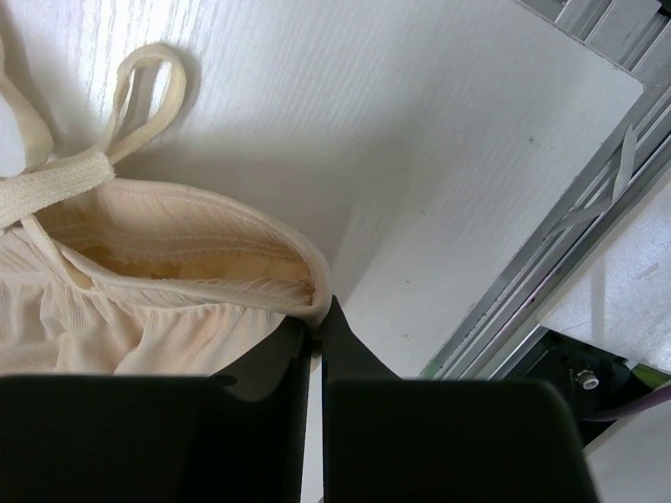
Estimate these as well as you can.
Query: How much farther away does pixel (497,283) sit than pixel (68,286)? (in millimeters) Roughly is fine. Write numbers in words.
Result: sixty-six millimetres
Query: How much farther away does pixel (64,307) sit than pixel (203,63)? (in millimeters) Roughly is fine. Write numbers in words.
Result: thirty-two millimetres
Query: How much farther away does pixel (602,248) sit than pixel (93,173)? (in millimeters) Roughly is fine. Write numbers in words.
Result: sixty-two millimetres
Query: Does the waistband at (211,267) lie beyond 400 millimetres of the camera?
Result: no
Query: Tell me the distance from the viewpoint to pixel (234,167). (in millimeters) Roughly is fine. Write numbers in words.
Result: one hundred eighty-six millimetres
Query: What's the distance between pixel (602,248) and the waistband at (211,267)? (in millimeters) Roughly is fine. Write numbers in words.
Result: two hundred three millimetres
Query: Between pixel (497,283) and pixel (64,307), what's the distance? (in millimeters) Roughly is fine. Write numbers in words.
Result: two hundred thirty-eight millimetres
